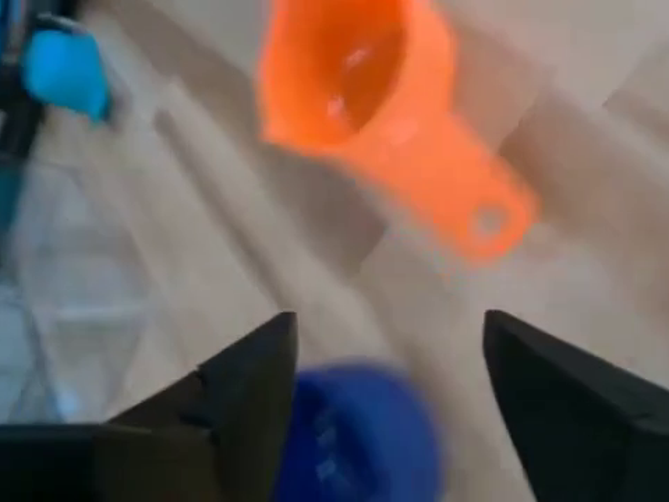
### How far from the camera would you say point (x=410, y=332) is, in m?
about 0.207 m

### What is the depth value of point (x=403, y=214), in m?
about 0.211 m

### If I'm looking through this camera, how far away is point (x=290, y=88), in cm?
about 20.5 cm

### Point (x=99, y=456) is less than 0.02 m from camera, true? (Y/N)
N

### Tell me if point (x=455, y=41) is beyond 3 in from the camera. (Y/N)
Y

